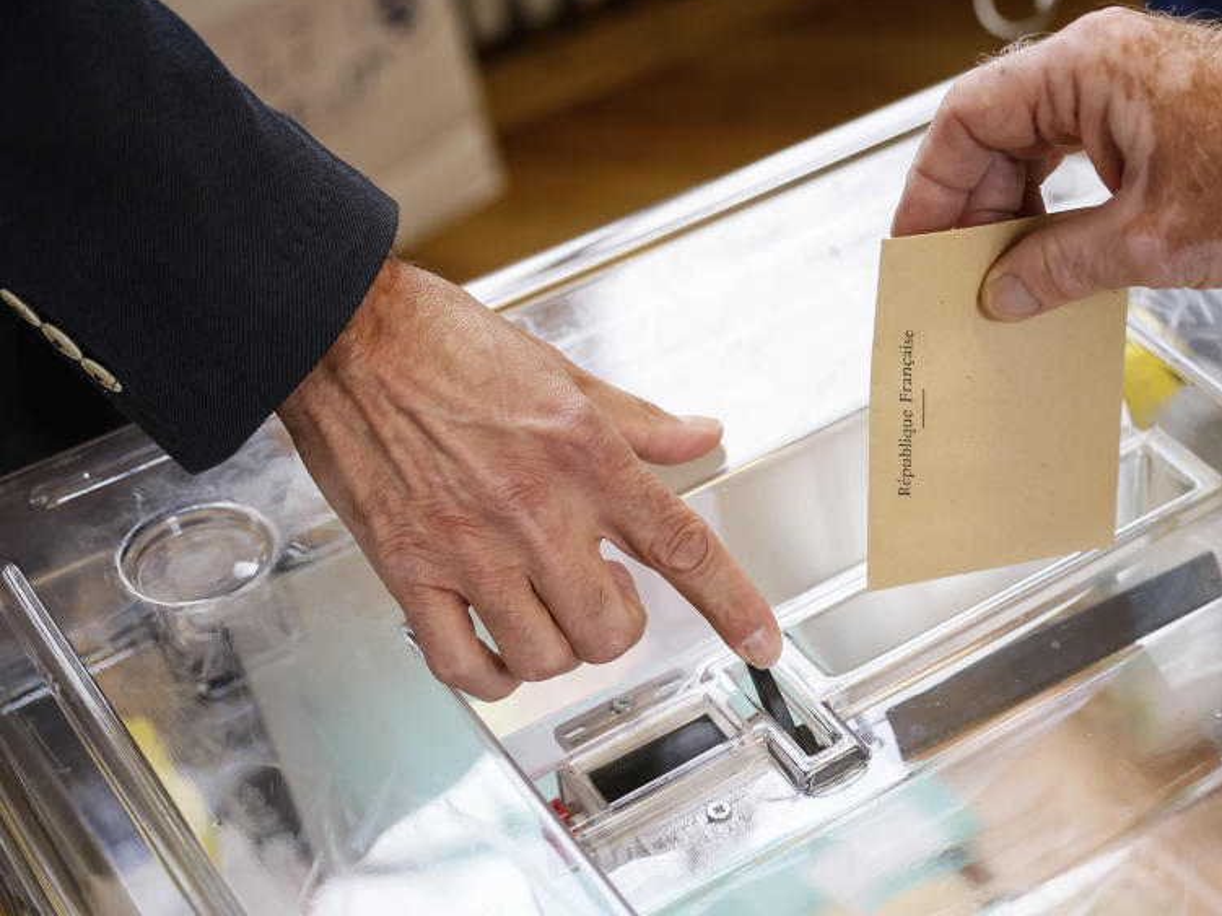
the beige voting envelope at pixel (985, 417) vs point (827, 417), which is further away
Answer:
point (827, 417)
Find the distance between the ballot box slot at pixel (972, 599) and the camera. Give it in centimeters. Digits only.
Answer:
100.1
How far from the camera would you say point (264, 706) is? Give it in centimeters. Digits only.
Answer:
94.6
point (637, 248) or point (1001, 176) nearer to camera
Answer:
point (1001, 176)
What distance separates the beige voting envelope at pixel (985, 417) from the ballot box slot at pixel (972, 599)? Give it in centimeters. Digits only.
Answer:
11.0
